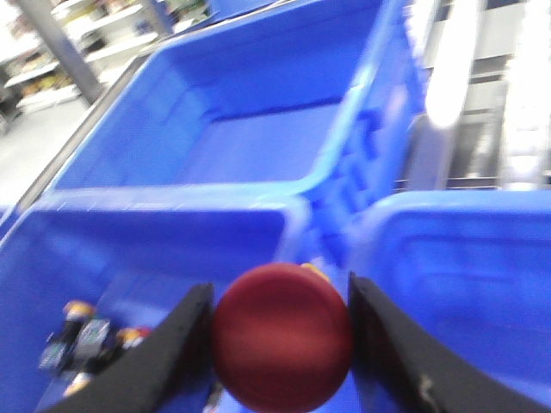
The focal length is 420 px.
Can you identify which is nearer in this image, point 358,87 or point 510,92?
point 358,87

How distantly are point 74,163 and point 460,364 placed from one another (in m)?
0.613

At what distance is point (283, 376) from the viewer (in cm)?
10.8

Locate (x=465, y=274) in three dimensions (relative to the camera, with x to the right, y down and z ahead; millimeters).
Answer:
(138, 56, 306)

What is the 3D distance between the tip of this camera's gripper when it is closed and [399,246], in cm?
19.3

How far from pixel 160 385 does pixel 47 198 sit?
0.552m

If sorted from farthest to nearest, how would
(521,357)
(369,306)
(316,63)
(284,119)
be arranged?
(284,119), (316,63), (521,357), (369,306)

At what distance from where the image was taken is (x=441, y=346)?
8.0 centimetres

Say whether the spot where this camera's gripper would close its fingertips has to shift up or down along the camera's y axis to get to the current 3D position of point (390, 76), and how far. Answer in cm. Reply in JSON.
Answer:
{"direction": "up", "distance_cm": 15.0}

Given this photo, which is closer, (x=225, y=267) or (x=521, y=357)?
(x=521, y=357)

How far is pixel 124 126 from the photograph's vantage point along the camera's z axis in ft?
2.172

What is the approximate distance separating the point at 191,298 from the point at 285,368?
31 millimetres

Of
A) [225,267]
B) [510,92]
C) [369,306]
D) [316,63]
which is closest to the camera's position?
[369,306]

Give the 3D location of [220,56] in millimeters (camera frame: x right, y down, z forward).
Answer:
(-82, -221, 669)

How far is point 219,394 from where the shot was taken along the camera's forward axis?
0.403 metres

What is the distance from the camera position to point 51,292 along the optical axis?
567 millimetres

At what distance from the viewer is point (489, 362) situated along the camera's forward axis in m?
0.340

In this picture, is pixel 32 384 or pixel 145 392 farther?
pixel 32 384

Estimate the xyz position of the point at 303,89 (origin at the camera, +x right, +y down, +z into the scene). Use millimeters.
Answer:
(47, -166, 654)

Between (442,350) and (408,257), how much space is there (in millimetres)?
233

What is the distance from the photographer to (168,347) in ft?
0.267

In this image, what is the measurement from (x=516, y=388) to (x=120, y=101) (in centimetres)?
61.2

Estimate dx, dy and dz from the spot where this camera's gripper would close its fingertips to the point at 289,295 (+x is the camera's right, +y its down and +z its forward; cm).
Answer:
(0.1, -0.6, -0.6)

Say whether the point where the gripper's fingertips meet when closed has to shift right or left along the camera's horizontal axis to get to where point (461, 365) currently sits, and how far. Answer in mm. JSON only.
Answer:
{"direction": "right", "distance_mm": 29}

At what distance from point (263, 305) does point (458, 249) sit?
0.216m

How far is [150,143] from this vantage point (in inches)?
27.48

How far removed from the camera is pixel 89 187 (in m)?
0.613
